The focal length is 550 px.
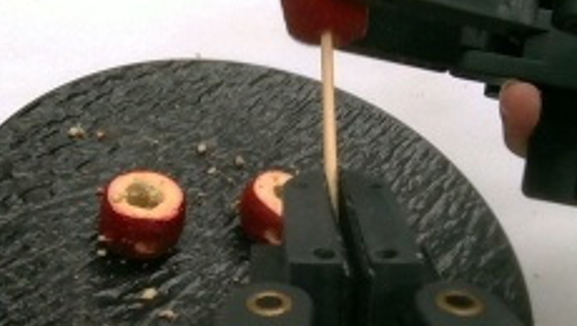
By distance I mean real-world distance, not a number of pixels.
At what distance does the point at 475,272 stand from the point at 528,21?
13.3 centimetres

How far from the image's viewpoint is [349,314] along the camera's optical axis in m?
0.08

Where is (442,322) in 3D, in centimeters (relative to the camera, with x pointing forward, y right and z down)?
(6.6, 1.9, 1.9)

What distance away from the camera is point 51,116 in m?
0.21

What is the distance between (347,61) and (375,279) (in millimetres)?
289

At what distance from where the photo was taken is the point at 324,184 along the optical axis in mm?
103

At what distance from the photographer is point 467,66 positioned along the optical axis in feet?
0.49

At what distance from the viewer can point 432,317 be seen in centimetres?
6.7

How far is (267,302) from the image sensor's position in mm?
72

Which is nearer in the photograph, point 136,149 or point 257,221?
point 257,221

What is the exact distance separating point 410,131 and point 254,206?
10.4 centimetres

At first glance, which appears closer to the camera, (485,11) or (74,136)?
(485,11)

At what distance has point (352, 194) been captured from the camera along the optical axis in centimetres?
9.5

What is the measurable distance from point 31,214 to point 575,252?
0.24 m

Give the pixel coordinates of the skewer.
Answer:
(327, 99)

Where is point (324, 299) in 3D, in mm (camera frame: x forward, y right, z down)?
(77, 5, 20)

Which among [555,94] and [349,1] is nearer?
[349,1]

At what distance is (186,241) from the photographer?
19.9 cm
